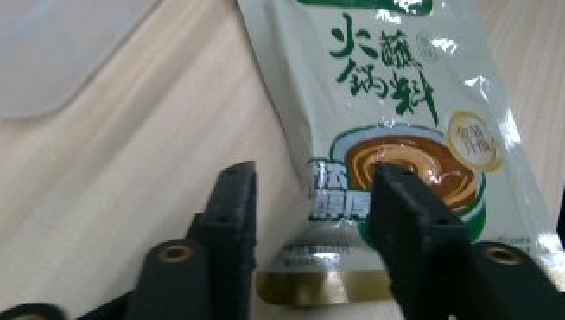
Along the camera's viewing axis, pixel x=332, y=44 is 16.6 centimeters out.
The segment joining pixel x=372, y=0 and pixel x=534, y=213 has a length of 12.1 centimeters.
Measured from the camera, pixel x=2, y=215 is 13.3 centimeters away.
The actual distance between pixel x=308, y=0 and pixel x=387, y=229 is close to 12.1 centimeters.
